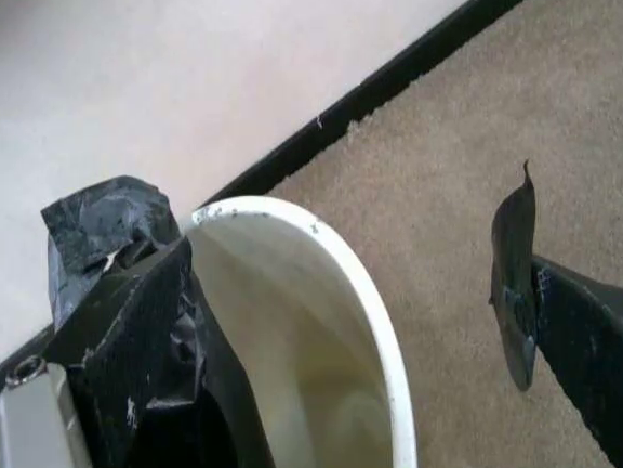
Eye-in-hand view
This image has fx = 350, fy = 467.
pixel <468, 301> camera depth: 17 in
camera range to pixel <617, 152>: 17 in
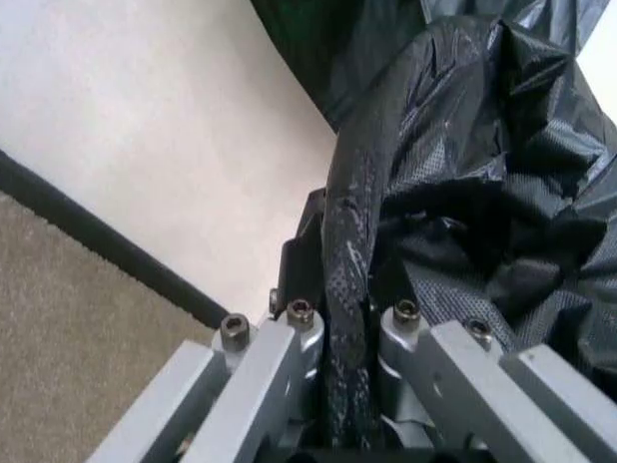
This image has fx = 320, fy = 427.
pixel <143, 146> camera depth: 16 in
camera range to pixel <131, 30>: 13 in
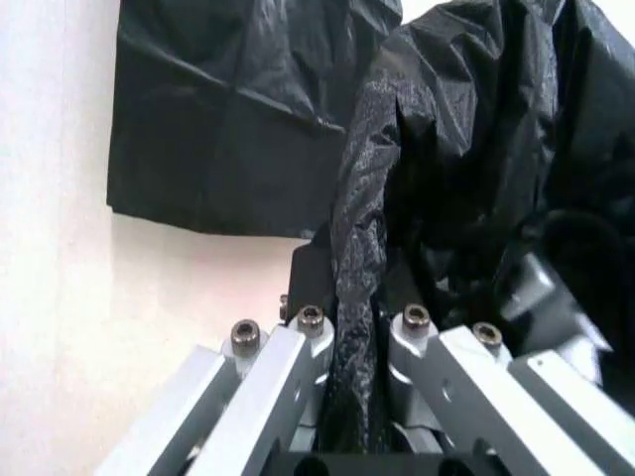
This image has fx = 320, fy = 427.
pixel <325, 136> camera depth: 16 in
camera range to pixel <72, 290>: 14 in
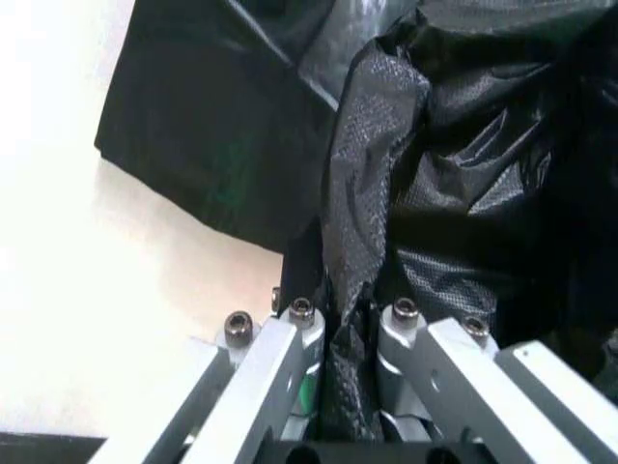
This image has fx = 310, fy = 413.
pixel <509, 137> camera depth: 5 in
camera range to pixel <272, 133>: 10 in
